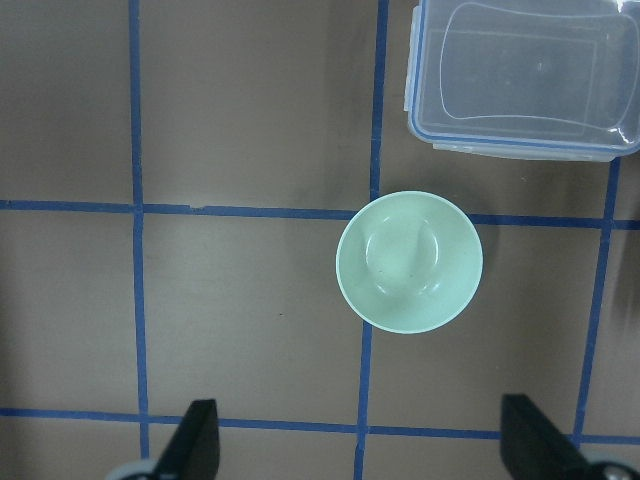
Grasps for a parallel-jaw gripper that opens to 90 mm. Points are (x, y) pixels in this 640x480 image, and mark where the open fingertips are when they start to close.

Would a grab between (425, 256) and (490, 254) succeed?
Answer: Yes

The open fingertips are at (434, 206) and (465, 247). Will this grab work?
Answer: No

